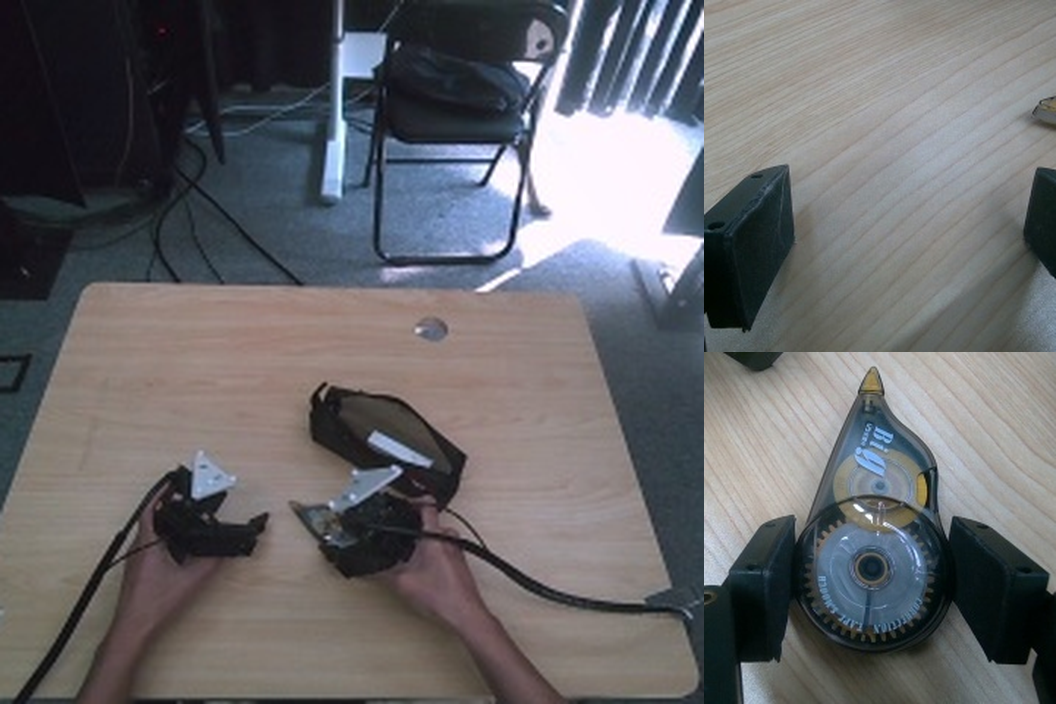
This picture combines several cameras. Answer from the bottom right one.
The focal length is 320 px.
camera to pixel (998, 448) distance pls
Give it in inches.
~5.1 in
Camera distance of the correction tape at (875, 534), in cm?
~8.3 cm
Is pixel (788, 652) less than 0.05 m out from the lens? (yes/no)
no
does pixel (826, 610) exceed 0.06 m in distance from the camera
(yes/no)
yes
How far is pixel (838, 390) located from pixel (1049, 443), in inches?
~3.4 in
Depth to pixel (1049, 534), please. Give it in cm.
~12.1 cm
